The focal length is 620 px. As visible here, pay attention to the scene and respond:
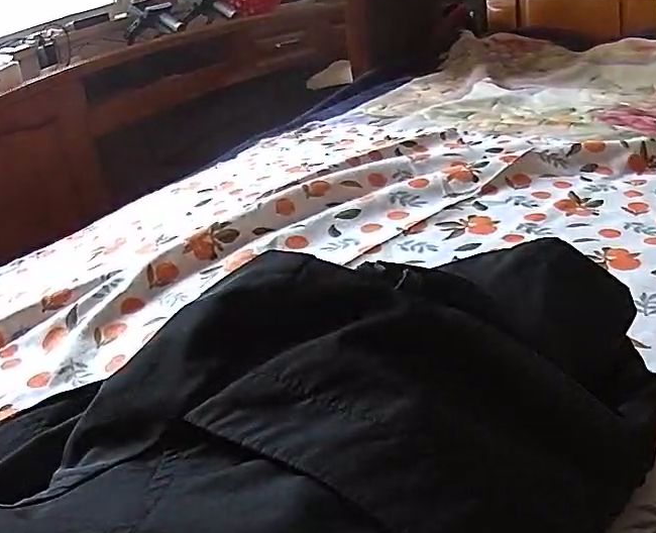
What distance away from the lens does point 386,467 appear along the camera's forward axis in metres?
0.143

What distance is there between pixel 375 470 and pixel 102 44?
1.724 meters

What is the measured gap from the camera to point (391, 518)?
13.3cm

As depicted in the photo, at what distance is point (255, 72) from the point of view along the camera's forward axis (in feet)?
5.792

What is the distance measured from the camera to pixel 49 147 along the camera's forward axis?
1.282 metres

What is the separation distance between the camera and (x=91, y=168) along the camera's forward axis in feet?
4.529

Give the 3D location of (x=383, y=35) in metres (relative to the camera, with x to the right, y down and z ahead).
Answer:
(0.110, -0.569, 1.499)

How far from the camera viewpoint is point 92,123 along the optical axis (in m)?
1.371

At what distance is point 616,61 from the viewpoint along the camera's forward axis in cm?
126.6

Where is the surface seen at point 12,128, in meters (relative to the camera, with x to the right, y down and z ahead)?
(-0.645, -0.324, 1.201)

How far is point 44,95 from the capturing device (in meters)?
1.261

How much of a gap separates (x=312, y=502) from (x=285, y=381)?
3.9cm

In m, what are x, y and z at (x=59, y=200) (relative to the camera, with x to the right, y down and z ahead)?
(-0.576, -0.174, 1.311)

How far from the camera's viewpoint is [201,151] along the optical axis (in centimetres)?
164.8
